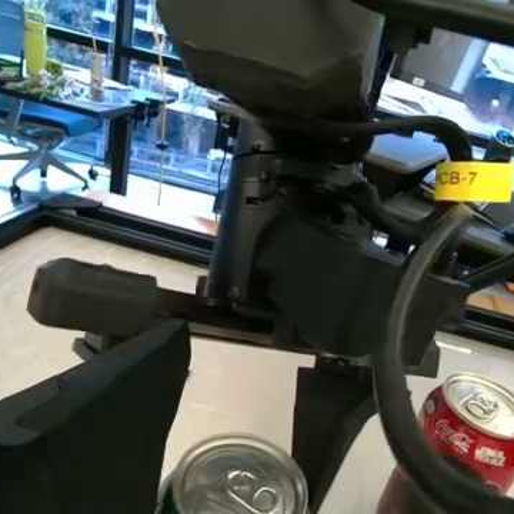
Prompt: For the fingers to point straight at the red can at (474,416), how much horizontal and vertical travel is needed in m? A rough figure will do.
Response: 0.09 right and 0.12 down

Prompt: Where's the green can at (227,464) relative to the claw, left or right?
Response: left

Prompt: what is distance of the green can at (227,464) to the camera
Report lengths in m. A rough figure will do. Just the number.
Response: 0.18

